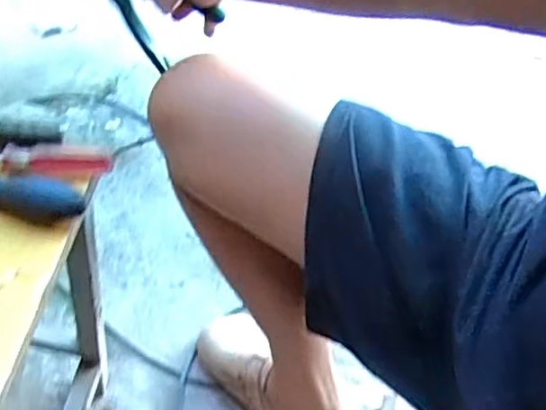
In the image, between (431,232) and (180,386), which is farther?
(180,386)

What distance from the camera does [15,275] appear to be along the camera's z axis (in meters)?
0.45

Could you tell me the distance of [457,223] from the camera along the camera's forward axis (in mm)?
501

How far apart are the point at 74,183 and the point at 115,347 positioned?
1.451 ft

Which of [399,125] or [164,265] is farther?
[164,265]

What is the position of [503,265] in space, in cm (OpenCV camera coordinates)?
(15.8, 4.1, 46.7)

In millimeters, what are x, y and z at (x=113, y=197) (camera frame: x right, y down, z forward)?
(-257, -12, 1020)

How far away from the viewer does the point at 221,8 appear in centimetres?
61.0

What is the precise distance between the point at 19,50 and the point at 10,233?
93.7 centimetres

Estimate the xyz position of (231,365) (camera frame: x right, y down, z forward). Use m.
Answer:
(-0.055, 0.208, 0.846)

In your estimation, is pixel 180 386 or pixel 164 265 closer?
pixel 180 386

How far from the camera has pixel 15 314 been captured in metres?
0.43

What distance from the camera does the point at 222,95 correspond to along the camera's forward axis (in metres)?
0.58

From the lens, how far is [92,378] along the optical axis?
763 millimetres

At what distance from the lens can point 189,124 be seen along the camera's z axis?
0.56 meters

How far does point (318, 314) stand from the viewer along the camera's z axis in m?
0.60

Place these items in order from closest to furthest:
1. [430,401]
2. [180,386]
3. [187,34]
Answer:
[430,401]
[187,34]
[180,386]

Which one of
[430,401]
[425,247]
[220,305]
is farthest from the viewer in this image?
[220,305]

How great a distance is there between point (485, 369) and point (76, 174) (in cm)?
31.7

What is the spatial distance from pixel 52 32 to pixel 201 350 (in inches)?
30.00

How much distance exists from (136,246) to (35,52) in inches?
22.27

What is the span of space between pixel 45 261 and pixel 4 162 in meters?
0.09

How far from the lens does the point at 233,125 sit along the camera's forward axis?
1.843 ft
